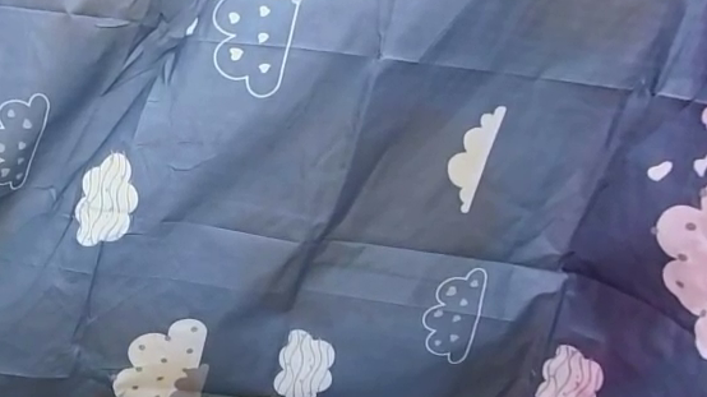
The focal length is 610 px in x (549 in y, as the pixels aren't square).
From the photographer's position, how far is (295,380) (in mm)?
815

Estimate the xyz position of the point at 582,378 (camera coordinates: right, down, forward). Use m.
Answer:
(0.274, 0.254, 0.856)

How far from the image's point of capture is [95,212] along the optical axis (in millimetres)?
670

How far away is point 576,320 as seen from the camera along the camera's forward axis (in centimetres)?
85.1

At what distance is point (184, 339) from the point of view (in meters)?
0.74

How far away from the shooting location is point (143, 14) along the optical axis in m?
0.63

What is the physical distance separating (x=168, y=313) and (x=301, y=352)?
0.19 metres

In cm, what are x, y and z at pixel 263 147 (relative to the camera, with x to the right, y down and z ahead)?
(-10.3, -6.6, 70.1)

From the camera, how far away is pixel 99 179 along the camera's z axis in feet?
2.19

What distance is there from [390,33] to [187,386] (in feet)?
1.79

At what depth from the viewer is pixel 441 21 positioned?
70.3 cm

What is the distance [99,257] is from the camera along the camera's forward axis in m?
0.68

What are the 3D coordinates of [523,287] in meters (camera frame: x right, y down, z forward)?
(0.202, 0.126, 0.841)

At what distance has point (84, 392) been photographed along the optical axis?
2.426 ft

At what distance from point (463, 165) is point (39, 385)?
625 millimetres
